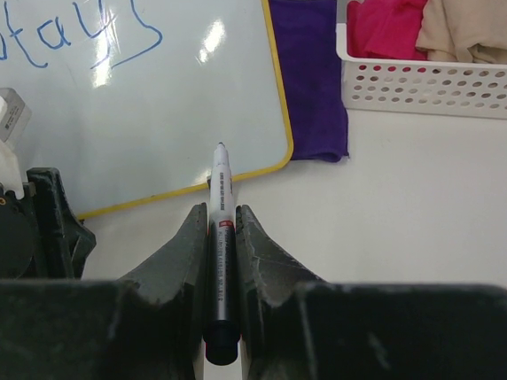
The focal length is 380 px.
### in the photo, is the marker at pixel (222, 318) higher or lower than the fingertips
Lower.

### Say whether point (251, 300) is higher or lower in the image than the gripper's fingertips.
Lower.

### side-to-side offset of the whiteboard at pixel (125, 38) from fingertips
Left by 0.090 m.

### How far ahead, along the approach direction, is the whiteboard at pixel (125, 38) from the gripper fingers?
About 0.228 m.

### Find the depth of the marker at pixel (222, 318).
About 0.094 m.

